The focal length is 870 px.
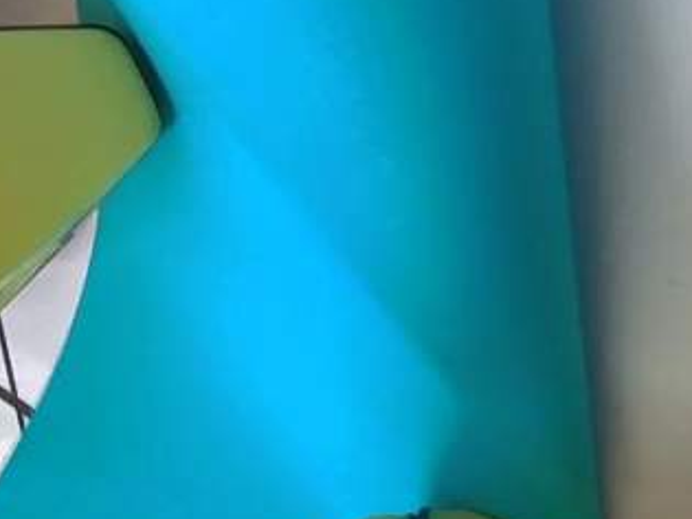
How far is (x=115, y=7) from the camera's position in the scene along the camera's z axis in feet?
0.379

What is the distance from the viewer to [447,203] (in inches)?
3.01

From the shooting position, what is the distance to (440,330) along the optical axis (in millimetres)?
83

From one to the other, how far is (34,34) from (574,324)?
70 mm

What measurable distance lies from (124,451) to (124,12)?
0.074 meters

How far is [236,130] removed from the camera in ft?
0.325

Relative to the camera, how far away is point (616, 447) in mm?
74

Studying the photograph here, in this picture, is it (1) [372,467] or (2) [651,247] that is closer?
(2) [651,247]

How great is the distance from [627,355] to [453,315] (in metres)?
0.017

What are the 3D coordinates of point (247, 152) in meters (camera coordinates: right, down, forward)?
(-0.011, -0.012, 0.099)

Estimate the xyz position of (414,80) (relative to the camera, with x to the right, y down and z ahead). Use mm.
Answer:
(6, -15, 75)

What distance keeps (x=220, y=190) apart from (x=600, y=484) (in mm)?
56

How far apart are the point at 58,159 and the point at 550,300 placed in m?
0.061

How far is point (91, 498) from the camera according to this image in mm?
155

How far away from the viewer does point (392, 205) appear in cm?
8.2

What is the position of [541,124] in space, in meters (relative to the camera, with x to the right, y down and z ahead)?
(0.016, -0.011, 0.069)

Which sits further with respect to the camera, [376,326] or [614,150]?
[376,326]

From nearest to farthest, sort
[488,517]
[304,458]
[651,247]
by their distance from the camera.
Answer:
1. [651,247]
2. [488,517]
3. [304,458]

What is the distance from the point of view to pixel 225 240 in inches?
4.31

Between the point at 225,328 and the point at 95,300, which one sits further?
the point at 95,300

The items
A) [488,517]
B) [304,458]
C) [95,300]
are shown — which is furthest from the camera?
[95,300]

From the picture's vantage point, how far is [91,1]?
121 millimetres
